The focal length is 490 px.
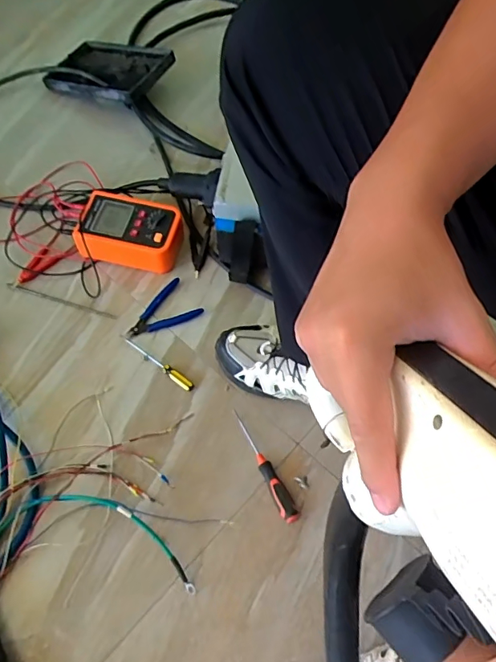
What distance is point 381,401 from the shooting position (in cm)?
21.6

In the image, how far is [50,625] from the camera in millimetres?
596

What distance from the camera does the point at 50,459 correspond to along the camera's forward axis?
0.68m

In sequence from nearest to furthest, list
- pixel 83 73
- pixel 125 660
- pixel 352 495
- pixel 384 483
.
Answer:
1. pixel 384 483
2. pixel 352 495
3. pixel 125 660
4. pixel 83 73

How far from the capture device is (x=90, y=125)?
994 millimetres

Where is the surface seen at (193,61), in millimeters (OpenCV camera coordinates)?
(-119, -591, 1079)

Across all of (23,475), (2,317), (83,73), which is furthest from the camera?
(83,73)

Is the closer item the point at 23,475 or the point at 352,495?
the point at 352,495

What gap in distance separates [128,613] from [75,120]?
885 mm

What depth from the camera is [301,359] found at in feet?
1.98

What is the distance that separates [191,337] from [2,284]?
341 millimetres

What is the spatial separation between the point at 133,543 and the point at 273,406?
0.872 feet

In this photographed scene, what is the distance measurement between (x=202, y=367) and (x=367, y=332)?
552 mm

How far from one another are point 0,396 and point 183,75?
0.75 metres

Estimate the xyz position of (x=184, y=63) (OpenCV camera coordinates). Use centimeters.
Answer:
(-13.8, -57.7, 106.1)

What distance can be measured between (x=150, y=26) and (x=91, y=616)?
3.725 ft

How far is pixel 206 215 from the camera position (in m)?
0.90

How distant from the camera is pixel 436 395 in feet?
0.68

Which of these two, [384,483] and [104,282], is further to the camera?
[104,282]

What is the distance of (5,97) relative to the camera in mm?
1014

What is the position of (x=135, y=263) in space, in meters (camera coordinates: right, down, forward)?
(-0.189, -0.114, 0.823)

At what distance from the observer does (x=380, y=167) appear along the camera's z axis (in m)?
0.27

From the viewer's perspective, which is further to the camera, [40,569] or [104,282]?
[104,282]
